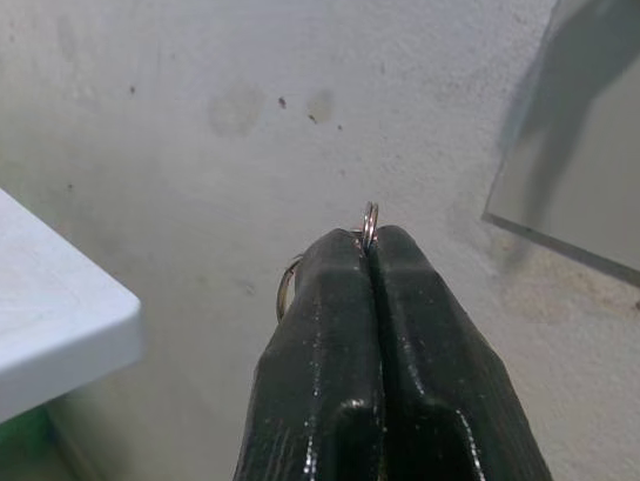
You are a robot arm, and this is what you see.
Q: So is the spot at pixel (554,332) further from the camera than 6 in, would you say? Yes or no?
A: Yes
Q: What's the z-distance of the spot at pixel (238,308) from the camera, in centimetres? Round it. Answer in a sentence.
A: The estimated depth of the spot at pixel (238,308) from the camera is 48 cm.
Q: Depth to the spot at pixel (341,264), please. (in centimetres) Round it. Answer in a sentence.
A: From the lens, the spot at pixel (341,264) is about 8 cm away.
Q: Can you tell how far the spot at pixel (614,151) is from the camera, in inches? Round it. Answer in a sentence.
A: Looking through the camera, the spot at pixel (614,151) is about 9 in away.
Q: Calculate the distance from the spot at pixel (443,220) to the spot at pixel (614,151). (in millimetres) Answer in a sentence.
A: As the crow flies, the spot at pixel (443,220) to the spot at pixel (614,151) is 102 mm.
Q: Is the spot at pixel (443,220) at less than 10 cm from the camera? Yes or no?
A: No
